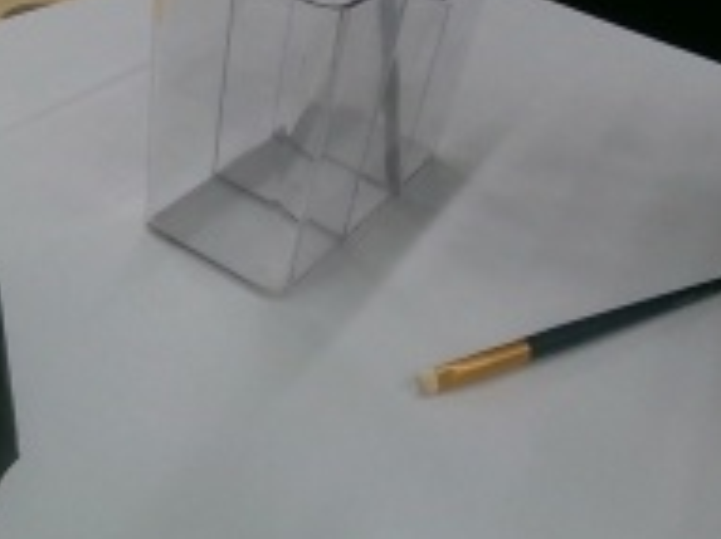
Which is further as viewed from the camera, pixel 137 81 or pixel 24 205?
pixel 137 81

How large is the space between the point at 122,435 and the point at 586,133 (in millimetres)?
275

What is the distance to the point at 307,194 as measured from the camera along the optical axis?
9.60 inches

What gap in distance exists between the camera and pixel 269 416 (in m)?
0.230

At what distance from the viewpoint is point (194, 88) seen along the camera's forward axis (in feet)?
0.775

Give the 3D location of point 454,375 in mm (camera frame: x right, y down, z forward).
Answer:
(28, 32, 251)

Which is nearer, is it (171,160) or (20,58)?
(171,160)

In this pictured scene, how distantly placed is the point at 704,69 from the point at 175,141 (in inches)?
14.26

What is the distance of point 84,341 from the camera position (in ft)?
0.774

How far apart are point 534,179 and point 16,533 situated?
9.90 inches

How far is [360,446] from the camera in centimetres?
22.9

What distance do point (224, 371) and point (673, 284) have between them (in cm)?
17.9

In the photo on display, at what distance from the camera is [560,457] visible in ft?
0.791

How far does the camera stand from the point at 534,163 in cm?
36.9

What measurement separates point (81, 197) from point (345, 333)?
108 mm

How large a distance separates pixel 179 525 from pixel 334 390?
6.4 cm

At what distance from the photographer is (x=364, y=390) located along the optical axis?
245mm

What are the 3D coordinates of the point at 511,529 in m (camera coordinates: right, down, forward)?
(0.039, 0.068, 0.219)

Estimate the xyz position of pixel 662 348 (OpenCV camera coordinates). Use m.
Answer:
(0.102, 0.027, 0.288)

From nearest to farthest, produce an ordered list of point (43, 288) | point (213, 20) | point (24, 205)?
point (213, 20)
point (43, 288)
point (24, 205)

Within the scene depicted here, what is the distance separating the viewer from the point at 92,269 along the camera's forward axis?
25.9 centimetres

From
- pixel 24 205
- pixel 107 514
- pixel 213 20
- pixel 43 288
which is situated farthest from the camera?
pixel 24 205

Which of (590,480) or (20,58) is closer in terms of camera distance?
(590,480)
